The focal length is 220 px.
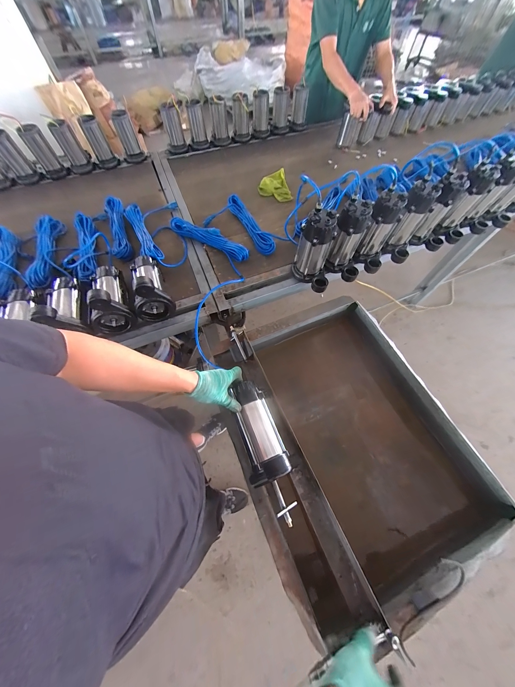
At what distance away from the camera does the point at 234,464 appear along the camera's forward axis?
4.319 ft

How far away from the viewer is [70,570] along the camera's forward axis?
17.7cm

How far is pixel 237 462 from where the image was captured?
132.1cm

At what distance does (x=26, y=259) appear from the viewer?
0.898 meters

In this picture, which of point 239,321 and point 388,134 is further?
point 388,134

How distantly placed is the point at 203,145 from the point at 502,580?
2846mm

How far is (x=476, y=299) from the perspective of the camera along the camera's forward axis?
2.019 m

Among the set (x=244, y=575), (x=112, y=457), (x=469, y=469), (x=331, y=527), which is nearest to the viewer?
(x=112, y=457)

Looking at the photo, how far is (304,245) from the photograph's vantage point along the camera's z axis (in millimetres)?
784

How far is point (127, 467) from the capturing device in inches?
10.69

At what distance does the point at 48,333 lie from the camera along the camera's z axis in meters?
0.330

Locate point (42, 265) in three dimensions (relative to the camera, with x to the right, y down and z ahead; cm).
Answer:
(-81.9, -29.7, 85.0)

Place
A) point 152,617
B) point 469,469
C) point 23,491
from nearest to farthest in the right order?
point 23,491, point 152,617, point 469,469

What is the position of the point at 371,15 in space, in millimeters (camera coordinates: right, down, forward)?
(588, -1695, 1156)

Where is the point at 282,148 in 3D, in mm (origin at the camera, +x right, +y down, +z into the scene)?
(147, -1148, 1317)

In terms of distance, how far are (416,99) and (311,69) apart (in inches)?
25.23

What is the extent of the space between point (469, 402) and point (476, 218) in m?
1.052

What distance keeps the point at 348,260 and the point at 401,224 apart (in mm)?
236

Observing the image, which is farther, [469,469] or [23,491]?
[469,469]

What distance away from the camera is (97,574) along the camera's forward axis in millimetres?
197

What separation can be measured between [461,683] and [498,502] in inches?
46.93

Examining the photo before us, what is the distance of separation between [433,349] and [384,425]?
4.228 ft

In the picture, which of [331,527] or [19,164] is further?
[19,164]
